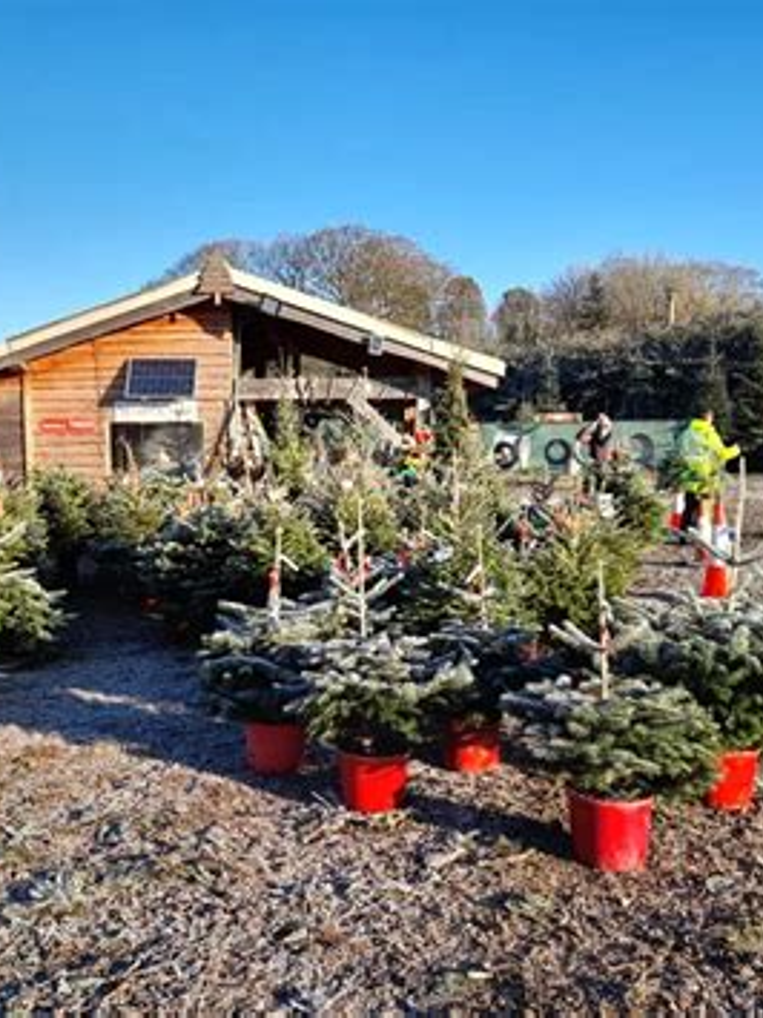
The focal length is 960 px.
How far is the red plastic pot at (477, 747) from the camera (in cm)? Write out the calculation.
Opposite edges: (446, 748), (500, 748)
Real span ≈ 27.4 cm
Span in the image = 500 - 446 = 54 px
Depth = focal length · real span / span in the image = 960 · 27.4 / 54 = 487.1 cm
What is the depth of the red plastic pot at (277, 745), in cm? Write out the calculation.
Opposite edges: (244, 748), (304, 748)
Real span ≈ 31.2 cm
Span in the image = 304 - 244 = 60 px
Depth = focal length · real span / span in the image = 960 · 31.2 / 60 = 499.2 cm
